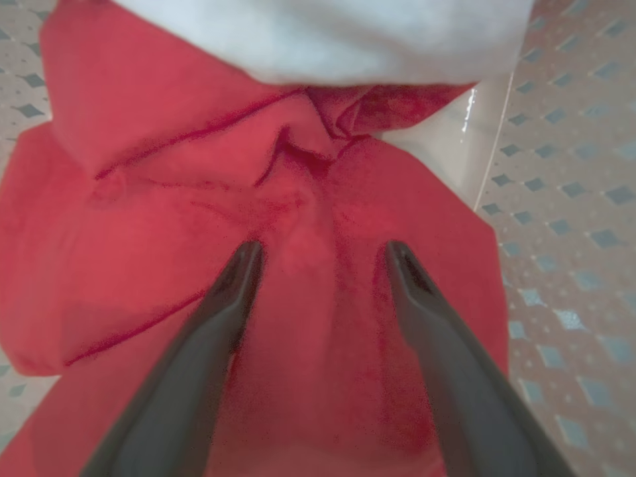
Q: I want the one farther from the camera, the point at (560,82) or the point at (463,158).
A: point at (463,158)
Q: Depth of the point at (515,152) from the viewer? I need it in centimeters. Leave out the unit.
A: 11.0
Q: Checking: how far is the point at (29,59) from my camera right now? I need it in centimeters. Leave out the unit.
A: 13.1
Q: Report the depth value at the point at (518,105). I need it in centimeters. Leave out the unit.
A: 11.1
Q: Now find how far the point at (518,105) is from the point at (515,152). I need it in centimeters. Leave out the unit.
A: 1.7
